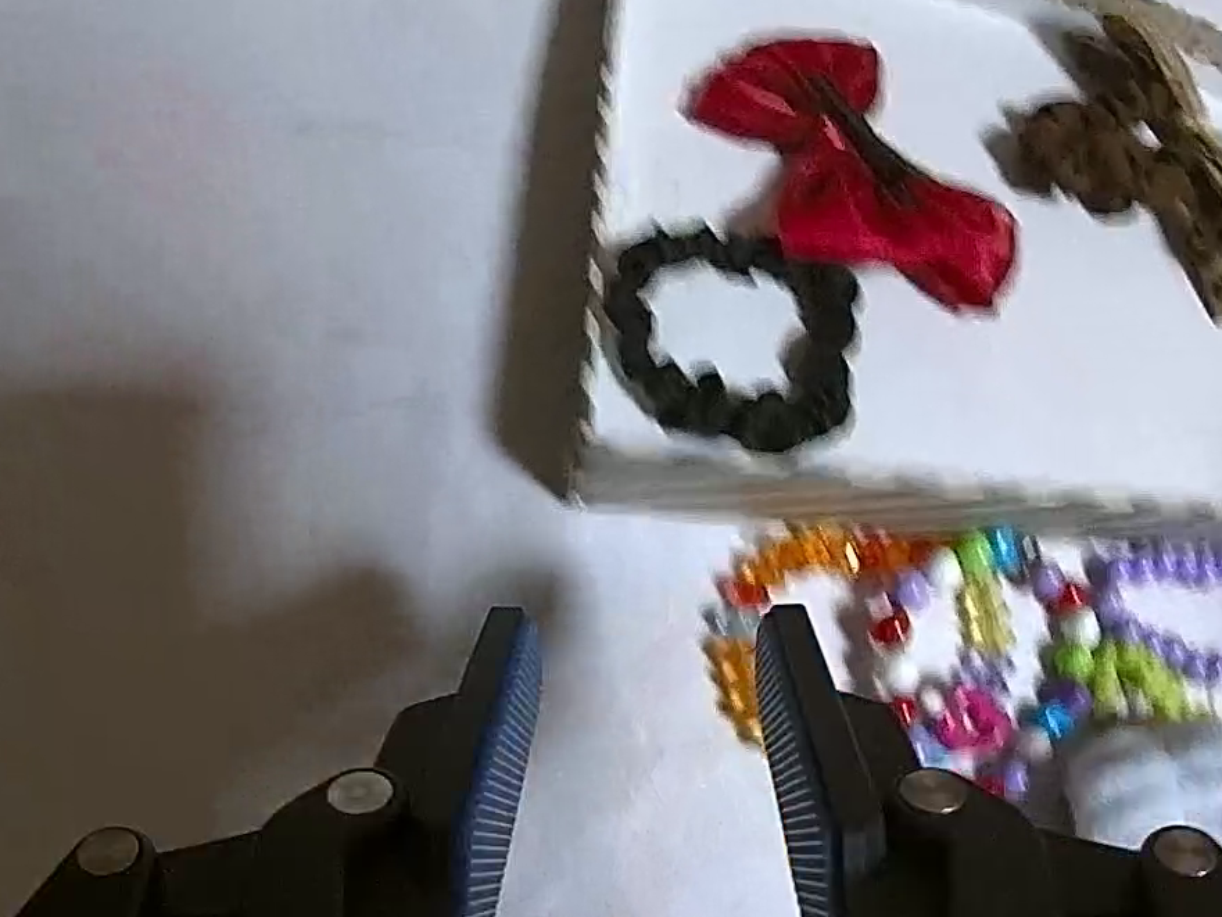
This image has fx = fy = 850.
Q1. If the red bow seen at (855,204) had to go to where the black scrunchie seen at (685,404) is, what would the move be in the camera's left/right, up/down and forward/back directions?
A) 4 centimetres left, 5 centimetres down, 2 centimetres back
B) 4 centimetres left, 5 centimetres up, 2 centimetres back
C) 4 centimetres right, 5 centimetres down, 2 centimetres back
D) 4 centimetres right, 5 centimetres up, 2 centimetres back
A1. A) 4 centimetres left, 5 centimetres down, 2 centimetres back

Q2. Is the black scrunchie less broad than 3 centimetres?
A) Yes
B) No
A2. B) No

